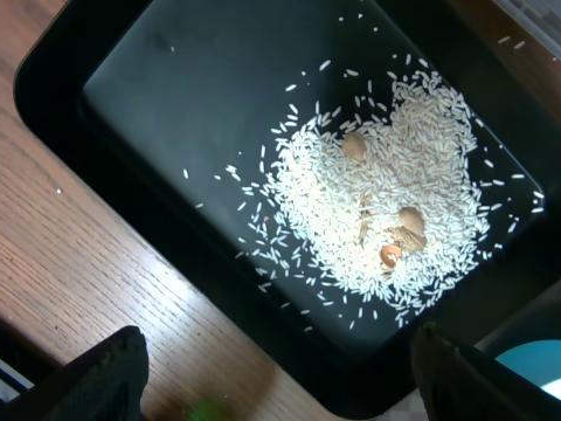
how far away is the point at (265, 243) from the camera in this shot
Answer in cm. Approximately 23.9 cm.
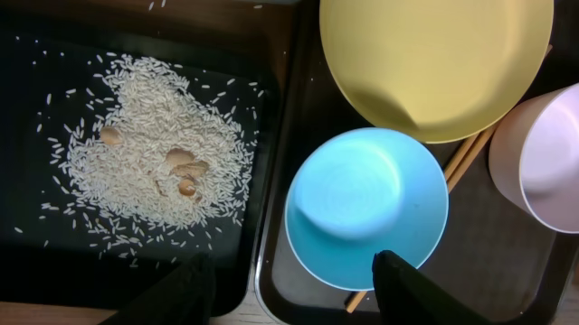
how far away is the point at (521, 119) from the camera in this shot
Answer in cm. Approximately 23.1 cm.
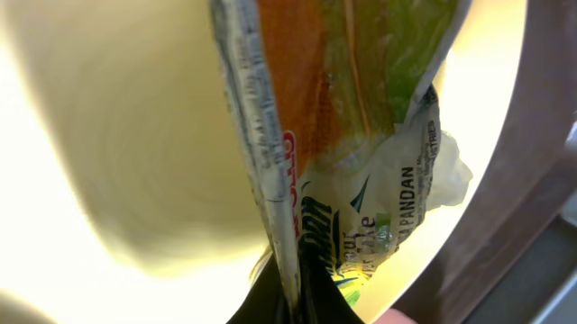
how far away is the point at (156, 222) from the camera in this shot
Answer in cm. Approximately 8.4 cm.
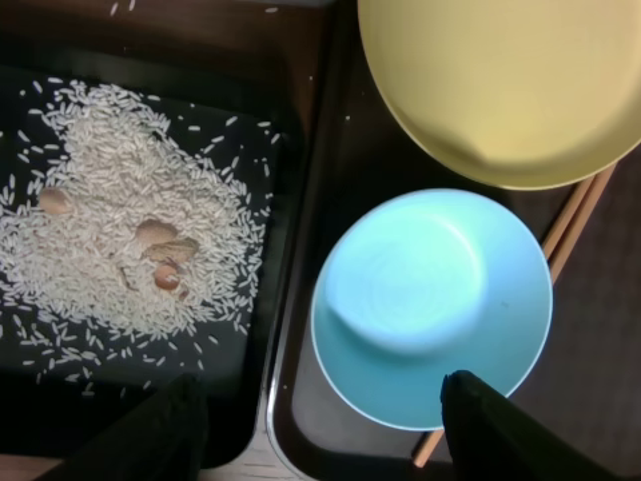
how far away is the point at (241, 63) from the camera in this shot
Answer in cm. Approximately 22.2 cm.
